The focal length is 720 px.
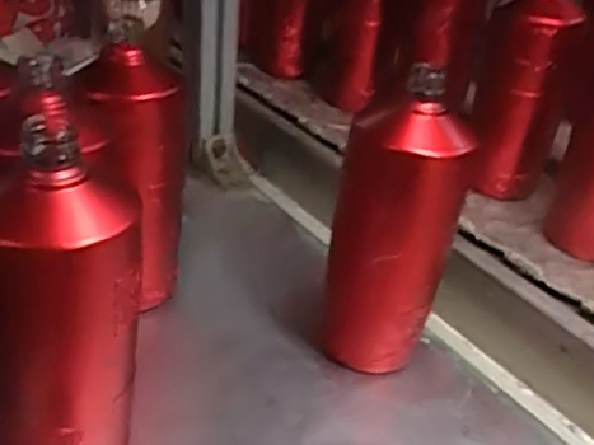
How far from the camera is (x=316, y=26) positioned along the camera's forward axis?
101.9 centimetres

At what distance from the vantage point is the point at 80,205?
1.032 ft

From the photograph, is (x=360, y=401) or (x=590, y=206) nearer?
(x=360, y=401)

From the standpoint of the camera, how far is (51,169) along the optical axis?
318mm

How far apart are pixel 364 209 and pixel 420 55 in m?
0.418

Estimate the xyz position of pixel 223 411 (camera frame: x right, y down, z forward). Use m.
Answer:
(-0.049, 0.125, 0.475)

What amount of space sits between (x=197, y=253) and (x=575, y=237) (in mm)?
347

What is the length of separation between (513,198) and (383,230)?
1.053 feet

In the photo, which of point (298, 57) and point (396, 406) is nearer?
point (396, 406)

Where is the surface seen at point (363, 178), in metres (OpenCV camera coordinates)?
(0.043, -0.028, 0.467)

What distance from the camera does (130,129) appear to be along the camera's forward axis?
1.540 ft

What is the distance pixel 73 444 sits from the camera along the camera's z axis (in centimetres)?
36.4

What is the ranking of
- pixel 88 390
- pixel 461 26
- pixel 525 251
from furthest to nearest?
1. pixel 461 26
2. pixel 525 251
3. pixel 88 390

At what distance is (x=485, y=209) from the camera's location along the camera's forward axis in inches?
28.38

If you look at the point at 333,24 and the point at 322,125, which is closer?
the point at 322,125

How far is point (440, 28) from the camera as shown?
817mm

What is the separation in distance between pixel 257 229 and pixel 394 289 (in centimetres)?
24.8

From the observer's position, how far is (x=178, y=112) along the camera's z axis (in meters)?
0.490

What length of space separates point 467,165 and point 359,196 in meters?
0.072

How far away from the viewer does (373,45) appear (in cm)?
90.4

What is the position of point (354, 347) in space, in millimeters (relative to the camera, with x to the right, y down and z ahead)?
(42, 92, 530)

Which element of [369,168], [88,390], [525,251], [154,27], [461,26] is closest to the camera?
[88,390]

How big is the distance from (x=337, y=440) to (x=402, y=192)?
0.553ft
